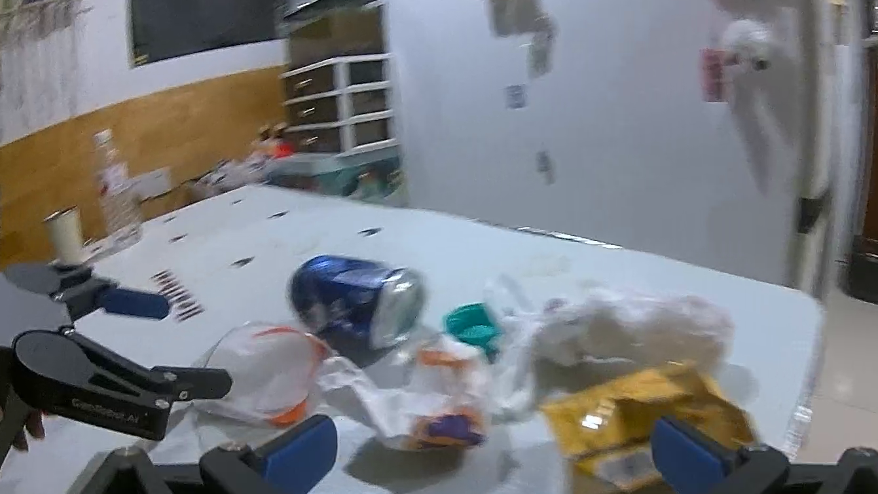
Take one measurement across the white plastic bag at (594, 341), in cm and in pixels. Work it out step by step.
Actual span ≈ 14.2 cm
Endpoints: (500, 348), (732, 332)
Span in the image = √((732 − 500)² + (348 − 332)²) = 233 px
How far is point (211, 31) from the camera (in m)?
1.36
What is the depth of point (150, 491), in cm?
6.2
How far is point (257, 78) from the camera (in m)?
1.52
